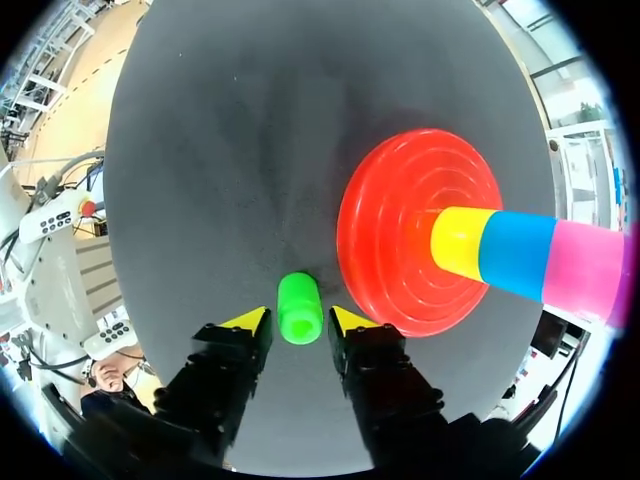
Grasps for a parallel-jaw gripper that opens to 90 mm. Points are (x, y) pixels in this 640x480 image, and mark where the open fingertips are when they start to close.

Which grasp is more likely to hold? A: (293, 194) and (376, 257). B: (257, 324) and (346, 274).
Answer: B

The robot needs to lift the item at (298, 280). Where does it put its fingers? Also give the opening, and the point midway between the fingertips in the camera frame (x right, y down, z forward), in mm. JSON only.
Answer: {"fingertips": [[261, 301], [332, 295]], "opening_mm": 44, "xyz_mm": [-6, 40, 126]}

